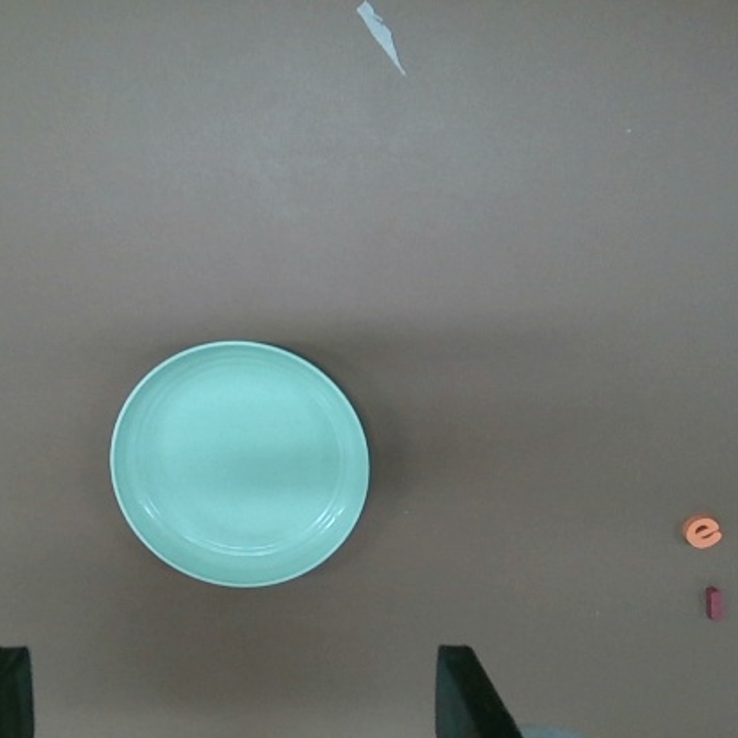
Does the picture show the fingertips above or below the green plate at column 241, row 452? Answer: below
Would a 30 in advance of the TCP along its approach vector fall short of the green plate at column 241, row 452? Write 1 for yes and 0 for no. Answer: 0
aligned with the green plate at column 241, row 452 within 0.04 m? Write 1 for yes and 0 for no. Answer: 1
